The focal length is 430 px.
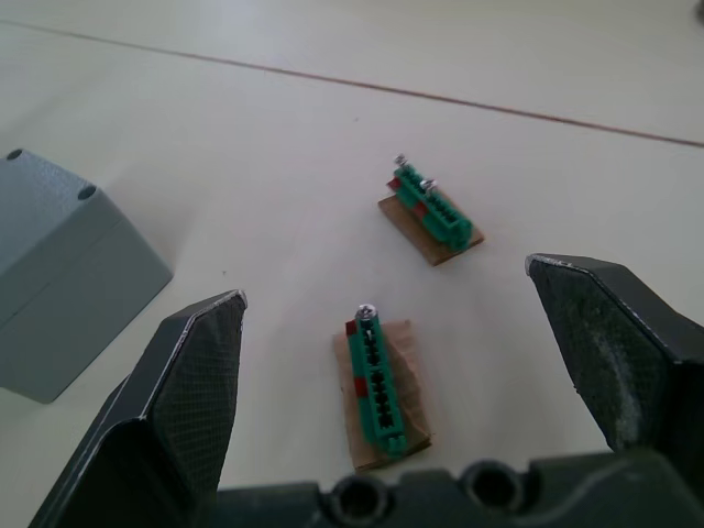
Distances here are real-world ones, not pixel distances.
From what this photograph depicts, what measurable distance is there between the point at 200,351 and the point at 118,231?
0.101m

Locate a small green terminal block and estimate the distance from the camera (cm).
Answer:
(377, 386), 12.7 cm

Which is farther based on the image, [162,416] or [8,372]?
[8,372]

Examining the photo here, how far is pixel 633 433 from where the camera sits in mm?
68

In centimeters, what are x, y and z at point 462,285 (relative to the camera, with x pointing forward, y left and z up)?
(16.1, -4.1, -0.8)

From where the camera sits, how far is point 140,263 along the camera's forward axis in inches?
6.62

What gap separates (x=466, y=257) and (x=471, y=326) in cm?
3.1

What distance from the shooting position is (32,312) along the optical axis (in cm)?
13.9

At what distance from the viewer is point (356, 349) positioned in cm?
14.0

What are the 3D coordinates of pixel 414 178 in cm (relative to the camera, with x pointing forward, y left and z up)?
(18.1, -2.5, 3.6)

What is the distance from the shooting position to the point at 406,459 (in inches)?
4.95

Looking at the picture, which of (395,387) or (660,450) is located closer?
(660,450)

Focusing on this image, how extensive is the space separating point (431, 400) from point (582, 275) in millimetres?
71

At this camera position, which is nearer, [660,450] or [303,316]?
[660,450]

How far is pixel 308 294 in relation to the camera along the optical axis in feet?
0.551

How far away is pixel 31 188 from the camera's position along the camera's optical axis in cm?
14.7

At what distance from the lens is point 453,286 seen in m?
0.161

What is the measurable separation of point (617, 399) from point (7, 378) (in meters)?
0.175
